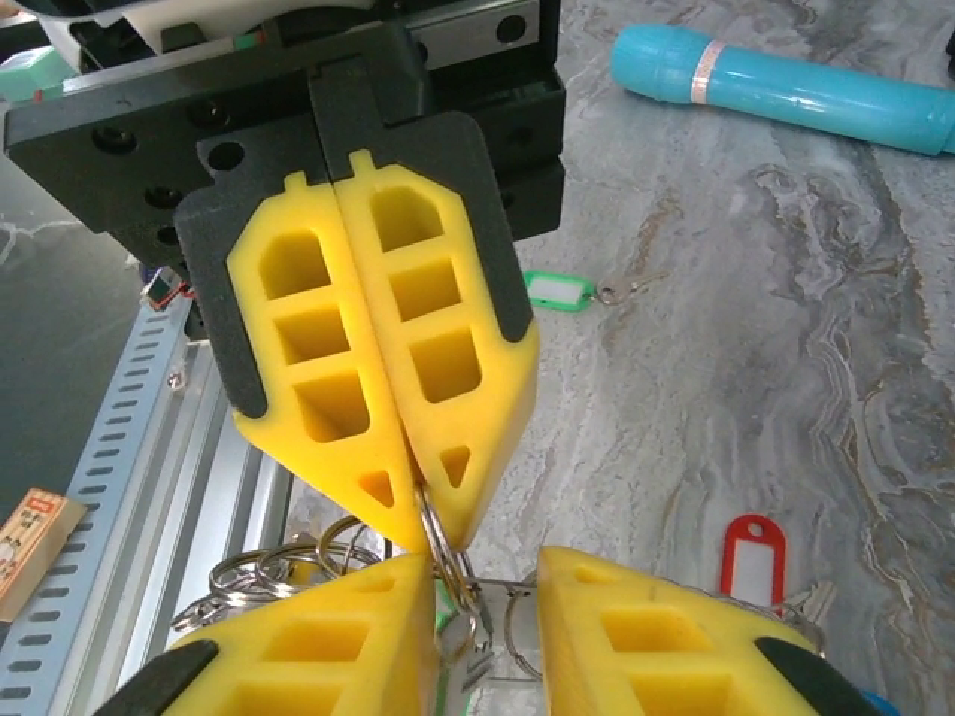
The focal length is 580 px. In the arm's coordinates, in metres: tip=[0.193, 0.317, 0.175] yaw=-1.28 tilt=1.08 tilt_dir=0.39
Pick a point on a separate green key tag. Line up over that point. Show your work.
Separate green key tag: at (555, 291)
Going straight down, the gripper lands at: (561, 693)
Gap right in the image: about 0.015 m
Gap up in the image: about 0.195 m
Image right, in the arm's axes = (cos(yaw), sin(yaw)) = (cos(-1.28), sin(-1.28)) = (0.287, -0.958)
Image up, in the arm's axes = (-sin(yaw), cos(yaw)) = (0.958, 0.287)
Move = gap right * image right + gap up * image up = 0.015 * (0.287, -0.958) + 0.195 * (0.958, 0.287) = (0.191, 0.042) m
Goal = tip + move = (0.193, 0.317) + (0.191, 0.042) = (0.384, 0.359) m
Length of the move = sqrt(0.191^2 + 0.042^2) = 0.196 m
Lined up to begin with (within 0.02 m)? 0.196 >= 0.02, so no
